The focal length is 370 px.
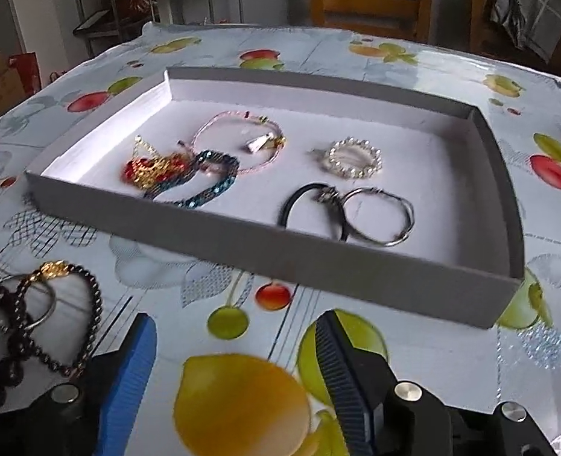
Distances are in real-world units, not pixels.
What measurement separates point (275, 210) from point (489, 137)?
167 mm

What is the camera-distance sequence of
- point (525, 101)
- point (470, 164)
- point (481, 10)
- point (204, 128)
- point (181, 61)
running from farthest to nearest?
point (481, 10)
point (181, 61)
point (525, 101)
point (204, 128)
point (470, 164)

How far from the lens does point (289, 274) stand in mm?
179

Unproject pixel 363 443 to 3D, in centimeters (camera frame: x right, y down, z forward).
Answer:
(2.0, 4.7, 7.2)

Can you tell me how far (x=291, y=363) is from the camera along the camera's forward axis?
0.15 meters

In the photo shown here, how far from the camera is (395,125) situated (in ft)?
0.98

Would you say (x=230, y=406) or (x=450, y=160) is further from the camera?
(x=450, y=160)

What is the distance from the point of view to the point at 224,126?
11.83 inches

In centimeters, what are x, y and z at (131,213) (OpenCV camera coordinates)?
(-7.8, -0.8, 18.5)

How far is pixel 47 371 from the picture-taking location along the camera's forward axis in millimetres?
140

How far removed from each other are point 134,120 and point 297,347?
24.6 centimetres

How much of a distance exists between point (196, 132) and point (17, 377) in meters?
0.23

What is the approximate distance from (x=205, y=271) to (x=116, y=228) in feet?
0.20

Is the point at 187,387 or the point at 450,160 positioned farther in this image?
the point at 450,160

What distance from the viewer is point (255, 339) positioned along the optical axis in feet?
0.53

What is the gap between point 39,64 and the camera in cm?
182.3

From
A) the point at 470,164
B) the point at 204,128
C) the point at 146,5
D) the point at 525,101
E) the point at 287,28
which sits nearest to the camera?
the point at 470,164

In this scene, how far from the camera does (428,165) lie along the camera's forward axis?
257 mm

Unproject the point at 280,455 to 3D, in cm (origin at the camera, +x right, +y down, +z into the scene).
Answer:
(0.3, 8.6, 12.2)

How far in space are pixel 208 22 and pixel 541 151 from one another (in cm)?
112.6

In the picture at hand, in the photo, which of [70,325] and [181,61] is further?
[181,61]

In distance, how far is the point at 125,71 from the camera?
44.3cm

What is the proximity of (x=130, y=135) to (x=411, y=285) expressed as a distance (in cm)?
25.5
